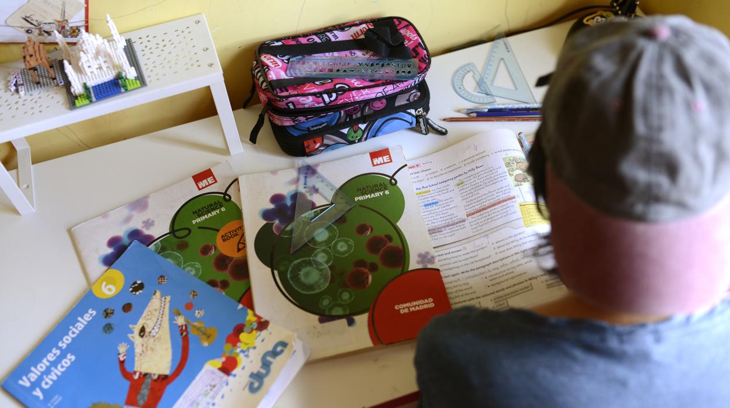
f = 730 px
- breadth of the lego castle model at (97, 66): 10.2cm
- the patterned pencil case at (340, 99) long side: 24.3cm
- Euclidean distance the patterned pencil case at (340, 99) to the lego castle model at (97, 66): 28.7cm
